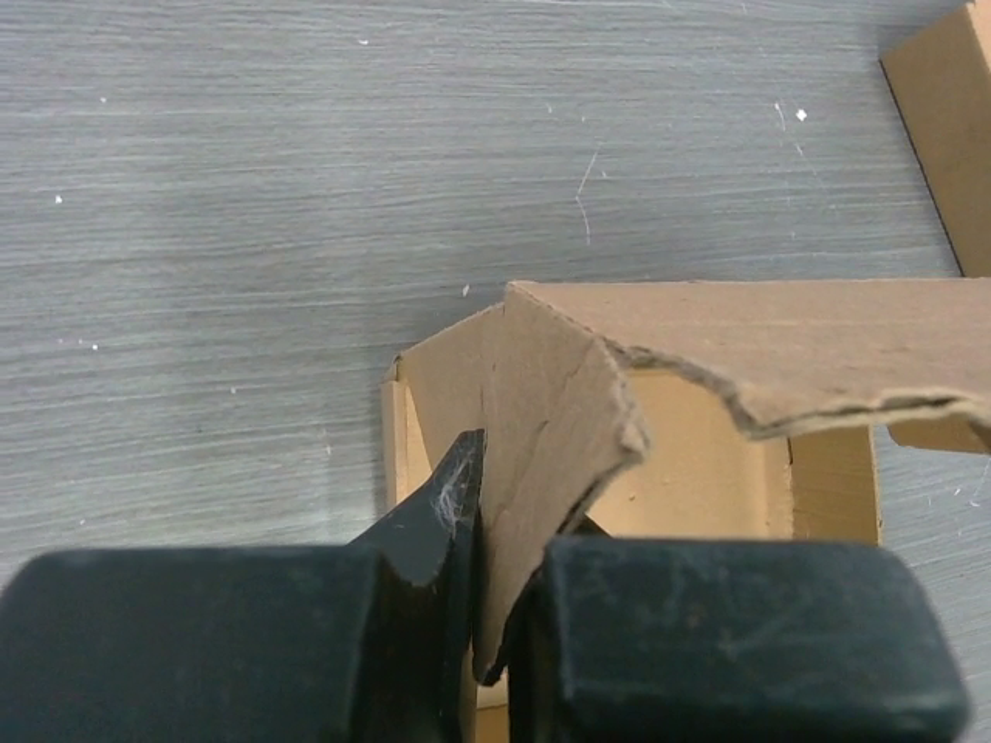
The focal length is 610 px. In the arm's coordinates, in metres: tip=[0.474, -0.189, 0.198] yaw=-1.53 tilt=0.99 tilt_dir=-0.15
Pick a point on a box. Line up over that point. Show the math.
Box: at (937, 73)
Spot straight below the gripper: (402, 432)
Offset right in the image: about 0.337 m
Offset up in the image: about 0.231 m
Image right, in the arm's axes = (cos(yaw), sin(yaw)) = (cos(-1.53), sin(-1.53)) = (0.041, -0.999)
Image up, in the arm's axes = (-sin(yaw), cos(yaw)) = (0.999, 0.041)
Move = offset right * image right + offset up * image up = 0.337 * (0.041, -0.999) + 0.231 * (0.999, 0.041) = (0.245, -0.327) m
Target = tip + move = (0.474, -0.189) + (0.245, -0.327) = (0.719, -0.516) m
Length of the move = sqrt(0.245^2 + (-0.327)^2) = 0.409 m
Lined up before the move (within 0.02 m)? 0.409 >= 0.02, so no
